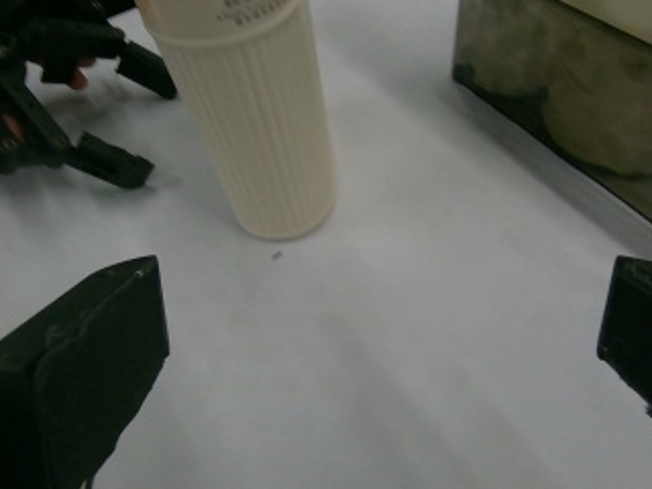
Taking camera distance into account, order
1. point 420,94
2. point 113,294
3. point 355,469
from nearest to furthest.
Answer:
1. point 113,294
2. point 355,469
3. point 420,94

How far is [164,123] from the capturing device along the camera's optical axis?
0.996 ft

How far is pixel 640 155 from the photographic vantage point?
0.20m

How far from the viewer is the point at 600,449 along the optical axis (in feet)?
0.54

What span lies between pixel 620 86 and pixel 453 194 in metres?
0.09

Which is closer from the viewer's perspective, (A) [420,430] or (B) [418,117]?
(A) [420,430]

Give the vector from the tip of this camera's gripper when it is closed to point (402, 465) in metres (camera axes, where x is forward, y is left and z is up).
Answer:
(0.057, -0.017, -0.079)

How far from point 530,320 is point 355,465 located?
9.8 cm

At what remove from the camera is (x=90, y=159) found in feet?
0.80

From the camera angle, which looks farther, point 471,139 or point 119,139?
point 119,139

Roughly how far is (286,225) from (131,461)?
12.4 centimetres

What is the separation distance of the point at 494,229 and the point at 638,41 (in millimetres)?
98

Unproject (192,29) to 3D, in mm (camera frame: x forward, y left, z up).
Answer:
(153, 46, 74)

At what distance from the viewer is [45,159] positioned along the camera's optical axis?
0.770 feet

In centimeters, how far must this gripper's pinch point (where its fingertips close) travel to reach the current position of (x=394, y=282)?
10.4

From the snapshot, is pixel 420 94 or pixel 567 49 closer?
pixel 567 49

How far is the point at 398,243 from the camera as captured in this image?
0.23m

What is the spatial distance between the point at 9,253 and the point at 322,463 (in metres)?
0.21

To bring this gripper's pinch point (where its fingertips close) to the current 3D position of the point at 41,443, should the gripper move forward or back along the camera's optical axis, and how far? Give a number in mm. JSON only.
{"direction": "back", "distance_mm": 56}

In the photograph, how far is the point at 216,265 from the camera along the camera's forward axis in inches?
9.16

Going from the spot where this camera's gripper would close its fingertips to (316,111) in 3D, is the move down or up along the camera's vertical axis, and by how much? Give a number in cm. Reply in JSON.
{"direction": "up", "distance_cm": 6.7}

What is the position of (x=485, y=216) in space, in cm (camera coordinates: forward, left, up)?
(22.7, -8.3, 1.4)

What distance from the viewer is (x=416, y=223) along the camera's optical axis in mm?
231

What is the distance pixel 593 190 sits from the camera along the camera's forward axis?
22.7 centimetres

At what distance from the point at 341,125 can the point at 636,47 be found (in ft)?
0.52

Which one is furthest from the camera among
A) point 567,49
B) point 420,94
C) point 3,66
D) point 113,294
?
point 420,94

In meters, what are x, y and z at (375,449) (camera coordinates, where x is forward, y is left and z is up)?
(0.174, -0.020, -0.081)
